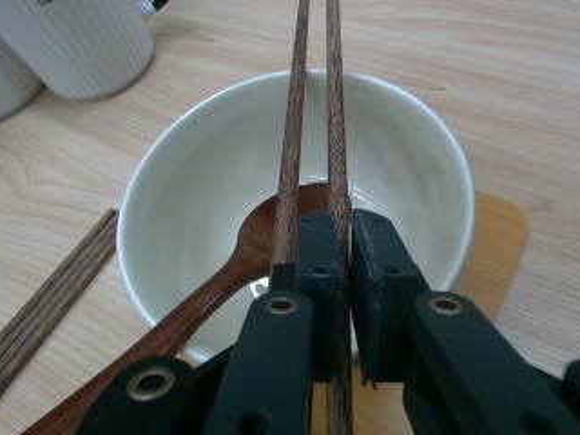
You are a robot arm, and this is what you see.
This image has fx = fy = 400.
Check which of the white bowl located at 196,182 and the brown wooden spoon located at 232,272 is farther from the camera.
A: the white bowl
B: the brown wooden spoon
A
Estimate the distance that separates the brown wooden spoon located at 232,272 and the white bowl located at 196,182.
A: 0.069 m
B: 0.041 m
A
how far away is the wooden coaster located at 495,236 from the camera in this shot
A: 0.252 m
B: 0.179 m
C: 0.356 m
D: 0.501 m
B
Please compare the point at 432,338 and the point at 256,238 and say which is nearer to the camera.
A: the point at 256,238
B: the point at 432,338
B
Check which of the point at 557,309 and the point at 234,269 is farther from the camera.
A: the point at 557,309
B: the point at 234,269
A
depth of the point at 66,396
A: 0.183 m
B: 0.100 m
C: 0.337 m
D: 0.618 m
A
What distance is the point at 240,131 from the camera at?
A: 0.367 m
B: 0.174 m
B
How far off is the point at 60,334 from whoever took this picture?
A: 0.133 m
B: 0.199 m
B
